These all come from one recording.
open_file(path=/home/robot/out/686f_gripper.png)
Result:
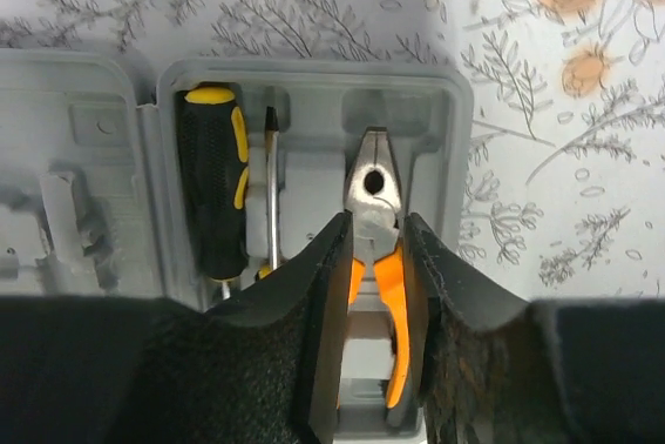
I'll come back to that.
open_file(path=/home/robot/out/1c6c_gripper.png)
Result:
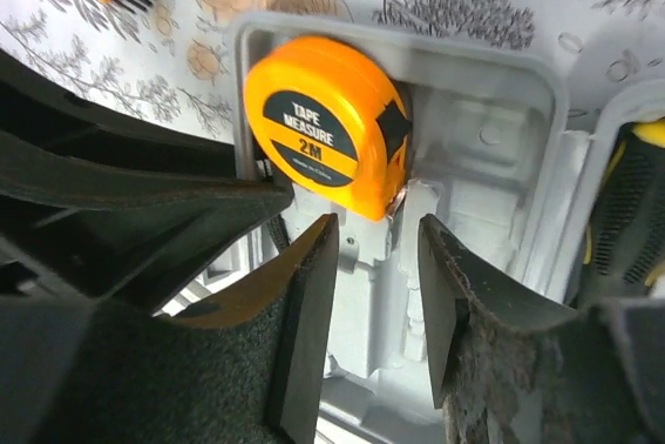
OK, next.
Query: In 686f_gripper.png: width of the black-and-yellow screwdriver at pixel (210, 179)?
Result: Close to 1.0 in.
